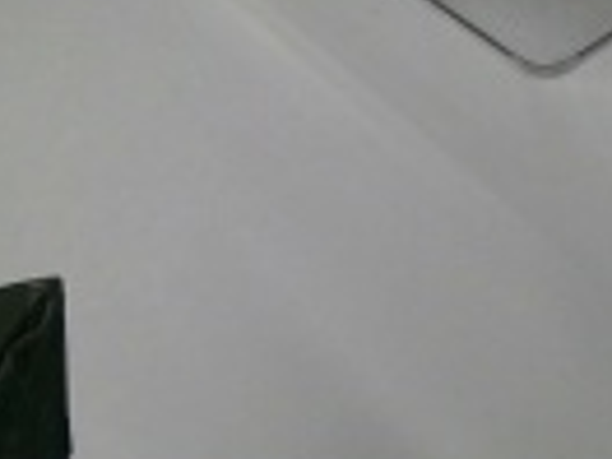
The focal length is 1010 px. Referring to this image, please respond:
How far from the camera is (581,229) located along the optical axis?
8.65 inches

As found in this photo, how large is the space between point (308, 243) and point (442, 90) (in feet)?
0.180

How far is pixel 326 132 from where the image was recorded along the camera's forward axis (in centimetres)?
24.9

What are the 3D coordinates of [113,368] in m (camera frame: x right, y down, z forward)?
(-0.042, 0.030, 0.216)

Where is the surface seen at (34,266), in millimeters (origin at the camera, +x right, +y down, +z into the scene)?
(-64, 9, 237)

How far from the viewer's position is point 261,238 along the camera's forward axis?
0.232 metres

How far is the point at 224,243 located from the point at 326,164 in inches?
1.25

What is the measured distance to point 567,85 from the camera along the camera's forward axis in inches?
9.68

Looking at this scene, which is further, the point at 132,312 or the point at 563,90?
the point at 563,90

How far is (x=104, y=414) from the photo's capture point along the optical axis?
0.209m

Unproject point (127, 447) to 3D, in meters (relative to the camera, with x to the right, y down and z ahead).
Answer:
(-0.037, 0.045, 0.204)

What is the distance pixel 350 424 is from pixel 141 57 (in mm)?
128

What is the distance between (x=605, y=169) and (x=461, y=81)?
44mm

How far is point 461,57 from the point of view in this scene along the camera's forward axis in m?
0.257

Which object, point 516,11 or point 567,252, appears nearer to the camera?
point 567,252

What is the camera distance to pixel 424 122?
24.6cm

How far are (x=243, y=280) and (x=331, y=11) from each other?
8.9 centimetres

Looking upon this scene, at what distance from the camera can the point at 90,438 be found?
206 millimetres

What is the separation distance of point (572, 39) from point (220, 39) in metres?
0.092

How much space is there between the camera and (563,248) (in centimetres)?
21.7
